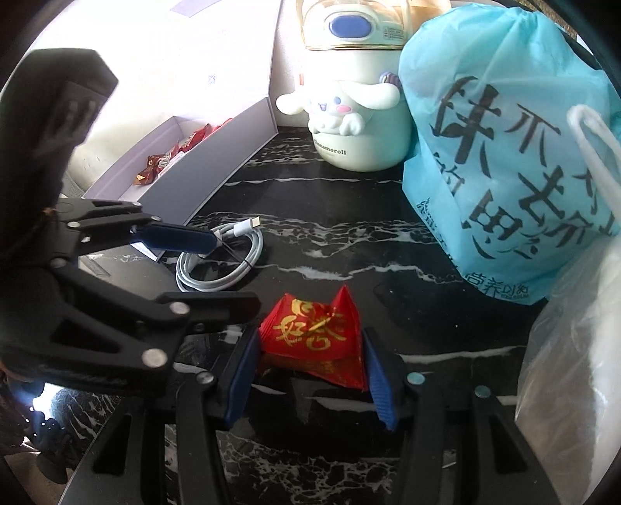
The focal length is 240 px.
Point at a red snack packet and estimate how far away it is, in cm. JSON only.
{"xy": [315, 339], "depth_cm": 9.7}
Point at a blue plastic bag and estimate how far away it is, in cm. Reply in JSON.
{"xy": [496, 178], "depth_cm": 6.5}
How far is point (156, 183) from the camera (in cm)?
16.6
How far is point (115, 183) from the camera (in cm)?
27.3
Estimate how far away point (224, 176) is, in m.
0.236
